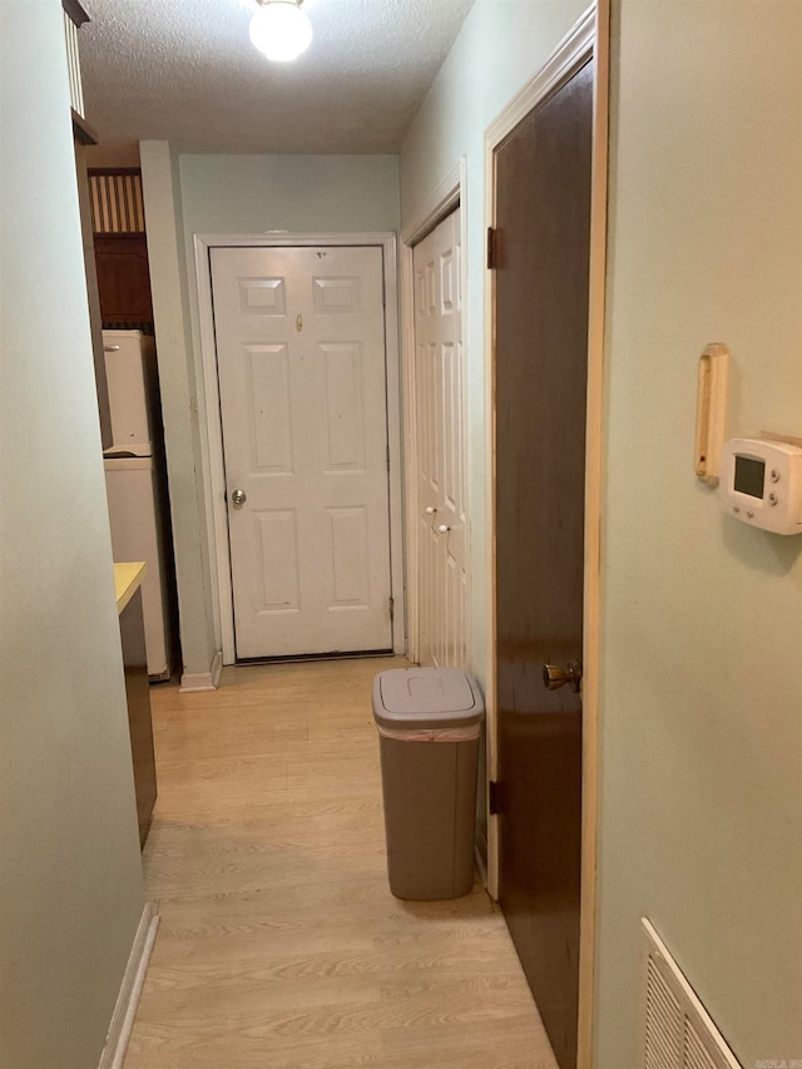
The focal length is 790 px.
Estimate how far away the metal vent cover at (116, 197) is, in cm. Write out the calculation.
Endpoints: (116, 168), (116, 235)
Real span ≈ 32.3 cm
Apparent span = 235 − 168 = 67 px
Distance from the camera = focal length × real span / apparent span = 790 × 32.3 / 67 = 380.9 cm
